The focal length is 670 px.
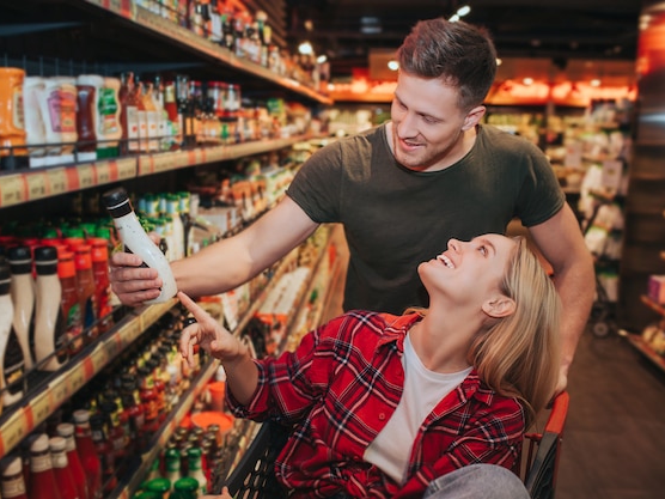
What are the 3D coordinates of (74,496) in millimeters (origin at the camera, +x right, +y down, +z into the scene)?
(-684, 653, 1761)

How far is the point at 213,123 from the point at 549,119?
1143cm

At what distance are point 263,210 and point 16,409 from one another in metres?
3.18

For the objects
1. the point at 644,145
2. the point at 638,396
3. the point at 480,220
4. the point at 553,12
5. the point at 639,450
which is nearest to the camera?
the point at 480,220

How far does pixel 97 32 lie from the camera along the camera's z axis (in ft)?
7.60

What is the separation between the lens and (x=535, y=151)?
205 centimetres

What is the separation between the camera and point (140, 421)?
2.25 metres

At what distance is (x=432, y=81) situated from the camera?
5.85 feet

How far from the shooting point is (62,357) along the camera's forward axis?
1.65 metres

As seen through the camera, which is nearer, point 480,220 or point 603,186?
point 480,220

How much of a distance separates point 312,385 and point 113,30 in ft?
4.65

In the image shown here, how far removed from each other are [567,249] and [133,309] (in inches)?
54.9

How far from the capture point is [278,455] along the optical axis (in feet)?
5.46

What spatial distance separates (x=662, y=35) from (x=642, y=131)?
2.76ft

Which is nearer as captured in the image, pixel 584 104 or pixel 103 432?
pixel 103 432

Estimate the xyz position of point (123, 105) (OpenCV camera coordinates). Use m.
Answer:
(-0.68, -0.46, 2.15)

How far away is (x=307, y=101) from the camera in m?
8.21

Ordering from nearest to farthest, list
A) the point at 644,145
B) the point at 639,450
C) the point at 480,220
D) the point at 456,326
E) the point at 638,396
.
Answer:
the point at 456,326 < the point at 480,220 < the point at 639,450 < the point at 638,396 < the point at 644,145

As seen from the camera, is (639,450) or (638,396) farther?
(638,396)

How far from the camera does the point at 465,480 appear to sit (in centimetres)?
120

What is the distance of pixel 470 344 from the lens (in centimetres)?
162

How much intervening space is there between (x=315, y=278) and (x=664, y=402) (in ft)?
10.2

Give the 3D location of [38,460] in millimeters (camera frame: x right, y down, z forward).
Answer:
(-736, 528, 1663)
